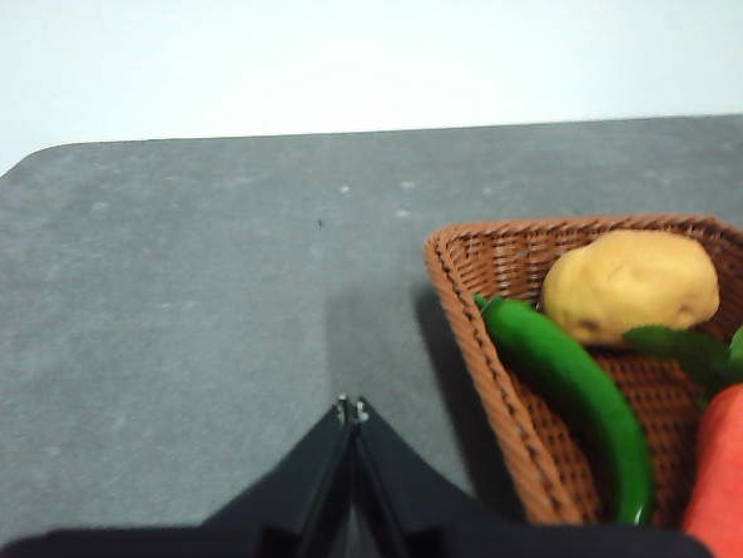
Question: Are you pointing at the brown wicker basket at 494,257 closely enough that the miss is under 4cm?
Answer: No

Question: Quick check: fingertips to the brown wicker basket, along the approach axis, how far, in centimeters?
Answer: About 23.0cm

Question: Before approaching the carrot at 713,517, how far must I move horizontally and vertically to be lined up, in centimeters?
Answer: 13.2cm right, 7.5cm down

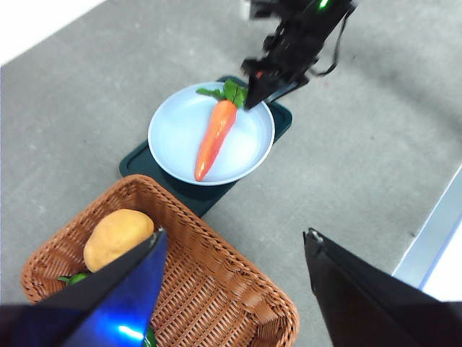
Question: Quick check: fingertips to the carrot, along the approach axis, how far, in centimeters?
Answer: About 43.6cm

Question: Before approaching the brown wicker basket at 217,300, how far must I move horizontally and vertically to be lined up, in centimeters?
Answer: 2.4cm left, 22.5cm down

